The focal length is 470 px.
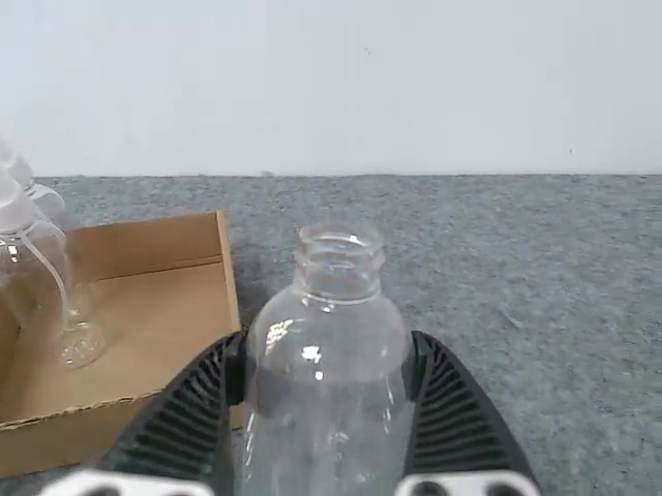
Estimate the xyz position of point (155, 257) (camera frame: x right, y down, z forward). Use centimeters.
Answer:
(-14.5, 0.7, 36.7)

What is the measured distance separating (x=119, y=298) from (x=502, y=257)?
0.314 m

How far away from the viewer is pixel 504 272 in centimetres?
39.3

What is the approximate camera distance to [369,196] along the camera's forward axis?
48.1 cm

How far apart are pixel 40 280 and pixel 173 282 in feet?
0.349

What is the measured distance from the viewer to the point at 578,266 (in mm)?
403

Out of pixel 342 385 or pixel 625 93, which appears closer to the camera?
pixel 342 385

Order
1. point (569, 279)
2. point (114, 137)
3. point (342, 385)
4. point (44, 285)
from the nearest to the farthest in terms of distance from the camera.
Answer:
1. point (342, 385)
2. point (44, 285)
3. point (569, 279)
4. point (114, 137)

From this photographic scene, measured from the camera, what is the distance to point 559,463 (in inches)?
10.39

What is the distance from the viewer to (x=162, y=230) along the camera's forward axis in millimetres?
355

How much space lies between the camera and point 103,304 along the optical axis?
346mm

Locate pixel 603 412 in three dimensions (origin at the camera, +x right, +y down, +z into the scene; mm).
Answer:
(163, 102, 291)

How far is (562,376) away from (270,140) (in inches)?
13.61

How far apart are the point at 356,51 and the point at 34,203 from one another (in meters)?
0.299

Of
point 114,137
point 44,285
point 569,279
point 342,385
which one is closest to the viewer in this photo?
point 342,385

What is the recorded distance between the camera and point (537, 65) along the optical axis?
0.458 m

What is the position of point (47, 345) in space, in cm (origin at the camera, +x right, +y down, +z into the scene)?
(-19.7, 6.5, 31.4)

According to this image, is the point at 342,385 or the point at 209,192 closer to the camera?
the point at 342,385

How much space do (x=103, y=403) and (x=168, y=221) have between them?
157 millimetres

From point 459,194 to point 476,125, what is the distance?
0.076 metres

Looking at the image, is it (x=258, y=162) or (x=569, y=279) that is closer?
(x=569, y=279)

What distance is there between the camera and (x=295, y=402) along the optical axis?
11.6 cm

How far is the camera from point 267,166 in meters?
0.506
